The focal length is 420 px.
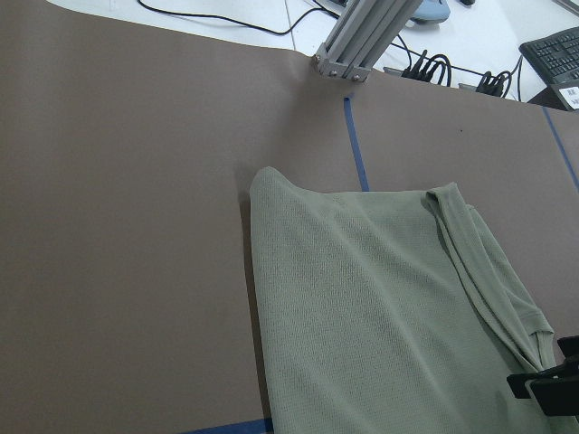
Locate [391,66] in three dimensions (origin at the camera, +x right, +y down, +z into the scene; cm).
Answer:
(17.9, -27.1, 74.5)

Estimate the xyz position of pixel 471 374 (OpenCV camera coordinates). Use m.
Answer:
(0.181, 0.155, 0.418)

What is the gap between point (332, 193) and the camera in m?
0.454

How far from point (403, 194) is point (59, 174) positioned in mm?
354

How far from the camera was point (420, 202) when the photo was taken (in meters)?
0.495

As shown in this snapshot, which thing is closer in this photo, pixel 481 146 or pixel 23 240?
pixel 23 240

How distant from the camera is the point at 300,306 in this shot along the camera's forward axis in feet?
1.246

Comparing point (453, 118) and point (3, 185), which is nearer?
point (3, 185)

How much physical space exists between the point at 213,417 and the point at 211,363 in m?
0.039

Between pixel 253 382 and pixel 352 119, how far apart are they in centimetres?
32.5

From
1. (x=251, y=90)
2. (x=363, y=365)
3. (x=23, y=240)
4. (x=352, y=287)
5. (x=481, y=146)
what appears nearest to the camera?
(x=23, y=240)

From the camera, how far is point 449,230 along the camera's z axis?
19.14 inches

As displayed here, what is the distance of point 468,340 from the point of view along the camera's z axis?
1.426 feet

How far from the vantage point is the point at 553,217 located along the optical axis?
587mm

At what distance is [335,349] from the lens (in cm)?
37.5

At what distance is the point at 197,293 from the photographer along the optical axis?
1.152ft

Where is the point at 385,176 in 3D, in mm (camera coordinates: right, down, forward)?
(113, -50, 495)

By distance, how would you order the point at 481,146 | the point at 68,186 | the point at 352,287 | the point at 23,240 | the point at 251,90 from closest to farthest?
the point at 23,240, the point at 68,186, the point at 352,287, the point at 251,90, the point at 481,146

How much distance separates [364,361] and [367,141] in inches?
10.12

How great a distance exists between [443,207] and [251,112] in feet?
0.814

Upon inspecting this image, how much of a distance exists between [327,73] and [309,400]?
37.3cm

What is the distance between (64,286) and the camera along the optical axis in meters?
0.314

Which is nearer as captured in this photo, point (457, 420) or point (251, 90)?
point (457, 420)
